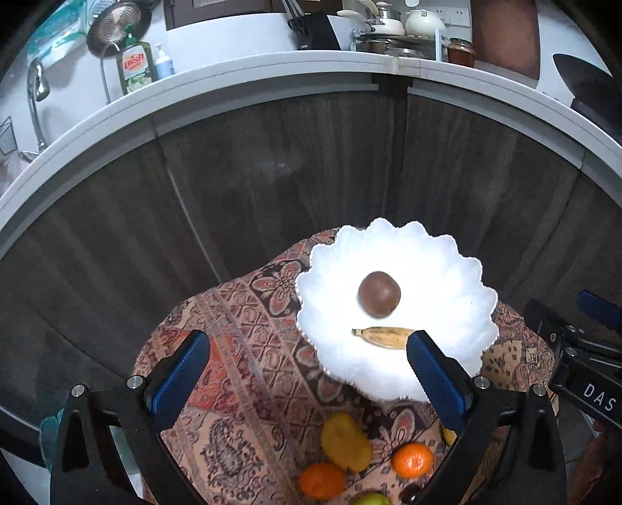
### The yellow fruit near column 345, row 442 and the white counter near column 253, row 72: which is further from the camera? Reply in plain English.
That's the white counter.

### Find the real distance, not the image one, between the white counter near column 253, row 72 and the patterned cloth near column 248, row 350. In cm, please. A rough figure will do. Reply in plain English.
Somewhere around 38 cm.

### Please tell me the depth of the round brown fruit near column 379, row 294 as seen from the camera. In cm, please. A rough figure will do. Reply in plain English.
31 cm, roughly.

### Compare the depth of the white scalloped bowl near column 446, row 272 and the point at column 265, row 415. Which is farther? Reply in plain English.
The white scalloped bowl near column 446, row 272 is further away.

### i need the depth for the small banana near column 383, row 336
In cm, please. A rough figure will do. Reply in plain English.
The camera is 28 cm from the small banana near column 383, row 336.

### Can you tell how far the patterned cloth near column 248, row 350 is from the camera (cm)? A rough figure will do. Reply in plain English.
Around 32 cm.

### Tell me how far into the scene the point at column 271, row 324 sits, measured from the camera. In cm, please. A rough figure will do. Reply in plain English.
The depth is 34 cm.

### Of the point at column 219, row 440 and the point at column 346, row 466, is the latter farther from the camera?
nope

